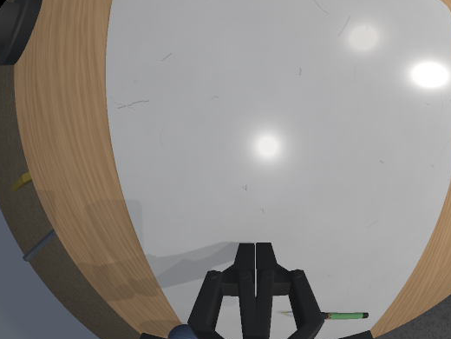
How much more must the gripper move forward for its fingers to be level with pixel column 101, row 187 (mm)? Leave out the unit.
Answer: 8
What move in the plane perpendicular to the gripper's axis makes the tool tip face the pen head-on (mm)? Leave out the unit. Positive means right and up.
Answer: [92, -110]
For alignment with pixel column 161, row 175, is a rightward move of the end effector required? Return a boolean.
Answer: false
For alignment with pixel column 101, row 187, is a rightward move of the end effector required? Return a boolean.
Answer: false
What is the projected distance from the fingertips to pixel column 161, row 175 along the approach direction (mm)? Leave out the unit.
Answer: 7
